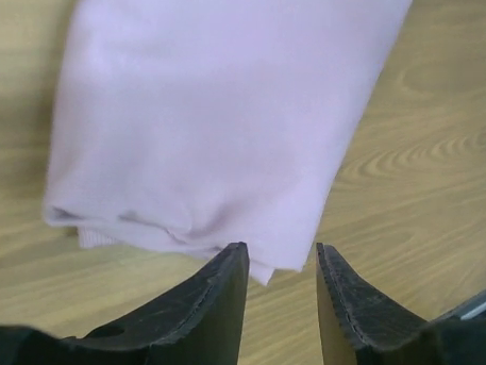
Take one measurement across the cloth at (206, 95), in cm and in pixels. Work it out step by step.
Actual span ≈ 17.8 cm
Endpoints: (61, 66), (356, 125)
Span in the image = √((356 - 61)² + (125 - 66)²) = 301 px
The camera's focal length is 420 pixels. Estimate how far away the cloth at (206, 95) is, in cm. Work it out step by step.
Depth = focal length × actual span / span in the image = 420 × 17.8 / 301 = 24.8 cm
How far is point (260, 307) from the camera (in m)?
0.31
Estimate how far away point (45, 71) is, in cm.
20.2
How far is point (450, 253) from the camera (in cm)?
45.1
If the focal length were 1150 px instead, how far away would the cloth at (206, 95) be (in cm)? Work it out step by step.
Depth = focal length × actual span / span in the image = 1150 × 17.8 / 301 = 68.0 cm
